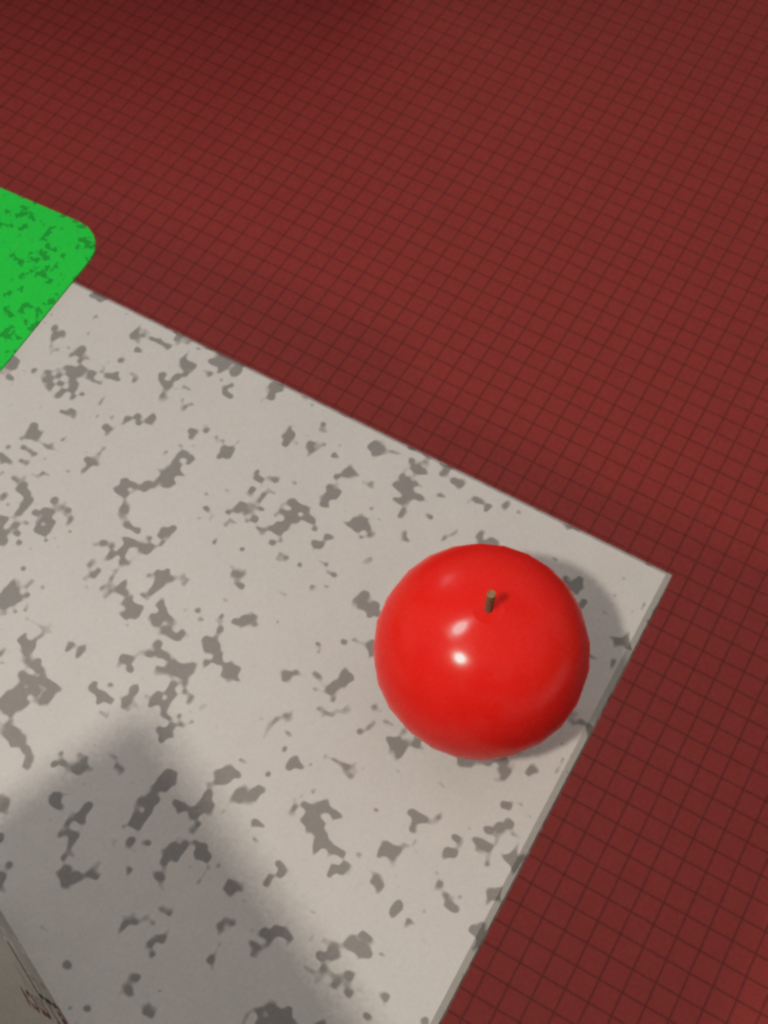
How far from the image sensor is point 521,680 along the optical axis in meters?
0.360

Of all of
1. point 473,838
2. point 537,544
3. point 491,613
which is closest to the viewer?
point 491,613

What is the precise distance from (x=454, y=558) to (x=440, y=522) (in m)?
0.068

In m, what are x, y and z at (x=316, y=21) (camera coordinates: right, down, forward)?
(-0.101, -0.736, 1.934)

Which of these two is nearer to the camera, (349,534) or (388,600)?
(388,600)

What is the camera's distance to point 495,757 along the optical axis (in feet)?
1.239

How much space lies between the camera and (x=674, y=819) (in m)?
1.352

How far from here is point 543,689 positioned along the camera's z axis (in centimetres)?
36.3

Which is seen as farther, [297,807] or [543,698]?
[297,807]

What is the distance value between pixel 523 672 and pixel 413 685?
0.032 m

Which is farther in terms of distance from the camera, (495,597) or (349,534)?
(349,534)

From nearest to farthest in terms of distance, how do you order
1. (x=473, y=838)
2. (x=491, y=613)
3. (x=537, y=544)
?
(x=491, y=613)
(x=473, y=838)
(x=537, y=544)

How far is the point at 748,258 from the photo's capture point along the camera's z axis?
67.61 inches

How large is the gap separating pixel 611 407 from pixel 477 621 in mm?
1276

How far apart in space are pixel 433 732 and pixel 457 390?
126.3cm

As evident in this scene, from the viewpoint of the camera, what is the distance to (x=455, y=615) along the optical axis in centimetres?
36.4

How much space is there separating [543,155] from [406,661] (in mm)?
1552

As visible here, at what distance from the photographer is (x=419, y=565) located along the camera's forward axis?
0.386 m

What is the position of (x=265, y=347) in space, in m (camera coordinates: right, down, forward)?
(-0.151, -0.210, 1.643)

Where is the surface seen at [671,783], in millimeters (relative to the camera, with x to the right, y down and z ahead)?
(306, 289, 1370)

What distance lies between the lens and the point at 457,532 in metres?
0.443

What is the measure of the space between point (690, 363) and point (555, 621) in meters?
1.330

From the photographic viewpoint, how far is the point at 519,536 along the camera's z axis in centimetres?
44.3
